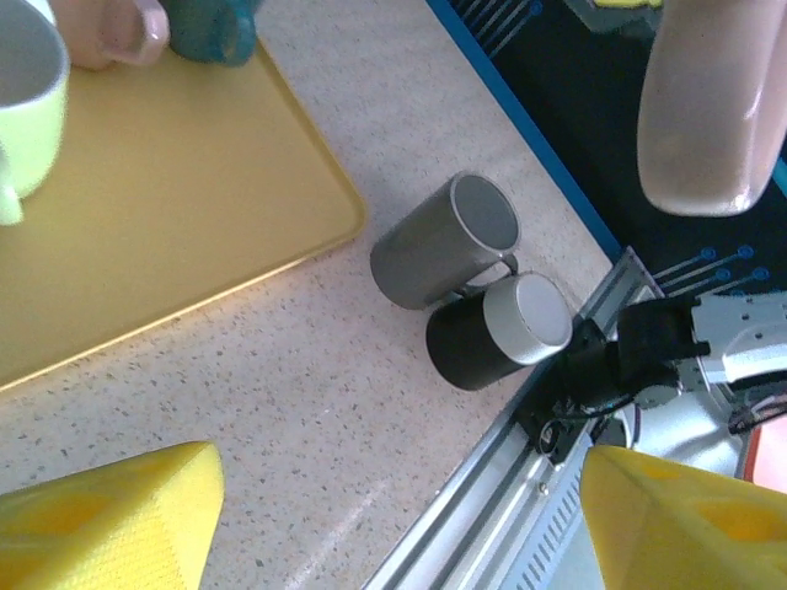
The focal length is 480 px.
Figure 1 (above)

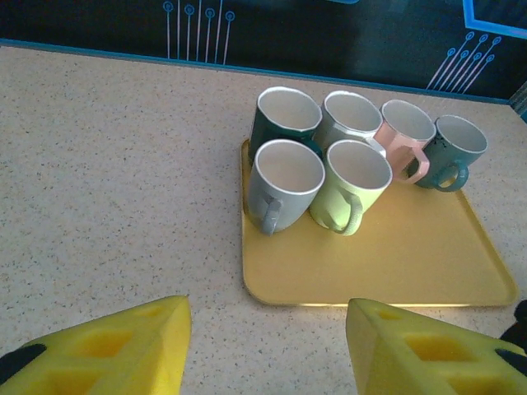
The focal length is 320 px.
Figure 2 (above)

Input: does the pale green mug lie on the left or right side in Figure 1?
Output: left
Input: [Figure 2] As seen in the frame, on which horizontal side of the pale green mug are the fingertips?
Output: left
